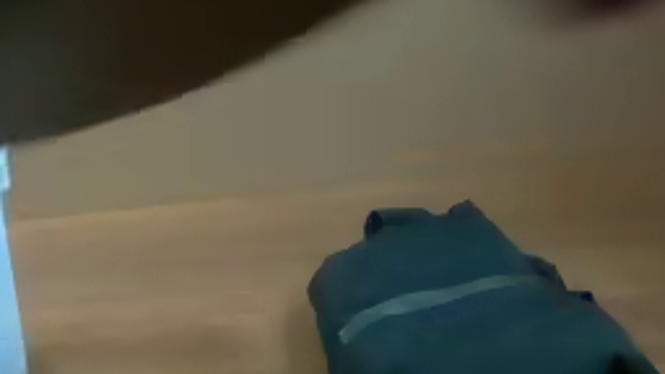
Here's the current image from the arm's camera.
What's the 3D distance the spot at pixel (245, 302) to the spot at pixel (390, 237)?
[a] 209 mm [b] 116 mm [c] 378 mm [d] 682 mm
b

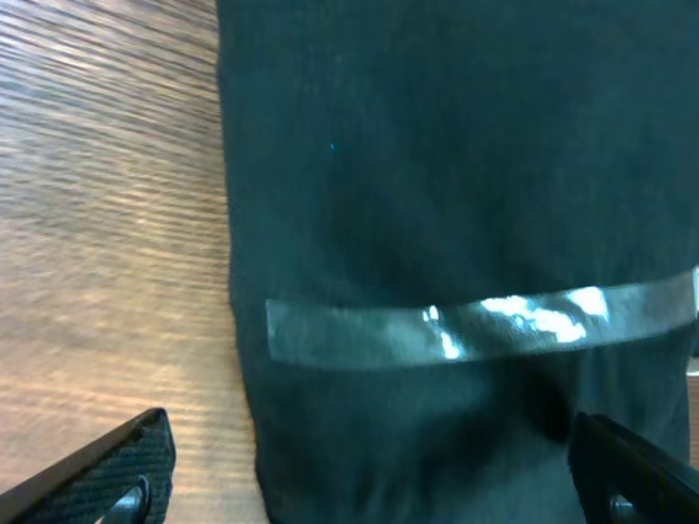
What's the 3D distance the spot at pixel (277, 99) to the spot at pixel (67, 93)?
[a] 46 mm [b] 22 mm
a

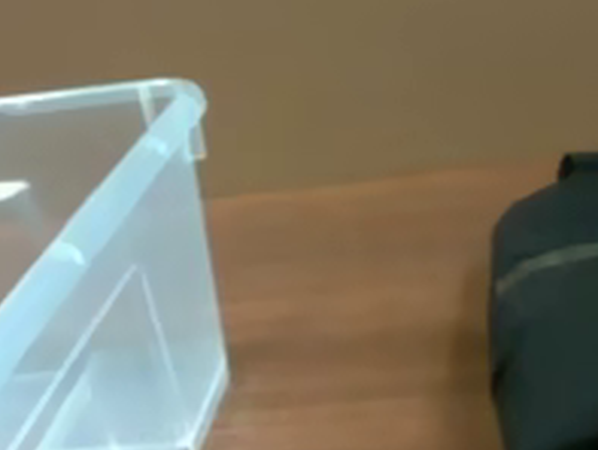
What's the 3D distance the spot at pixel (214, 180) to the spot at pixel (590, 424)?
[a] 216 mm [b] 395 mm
b

